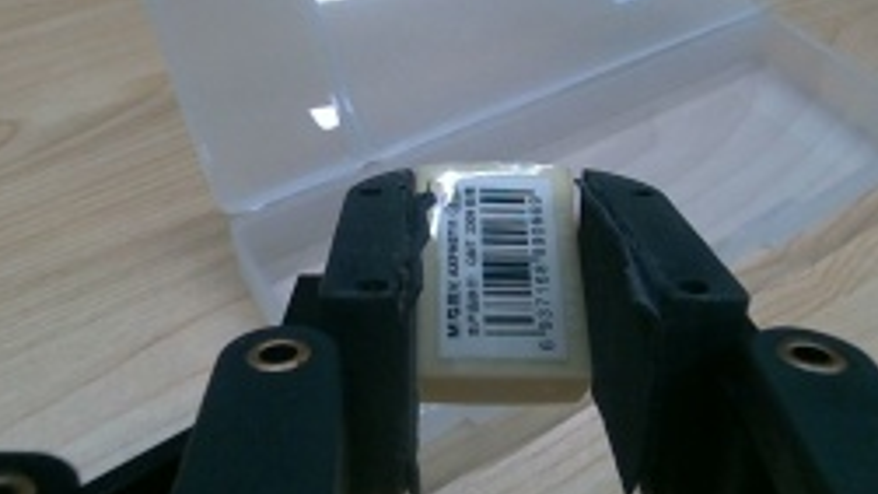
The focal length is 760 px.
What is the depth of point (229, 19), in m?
0.193
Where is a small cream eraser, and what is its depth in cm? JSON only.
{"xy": [501, 324], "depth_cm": 9.3}
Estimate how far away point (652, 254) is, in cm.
8.1
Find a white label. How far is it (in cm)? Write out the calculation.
Location: (498, 218)
Opposite edges: (442, 268), (554, 268)
Span in pixels = 554 − 442 = 112 px
Real span ≈ 1.4 cm
Depth = focal length × real span / span in pixels = 760 × 1.4 / 112 = 9.5 cm
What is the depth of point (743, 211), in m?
0.235
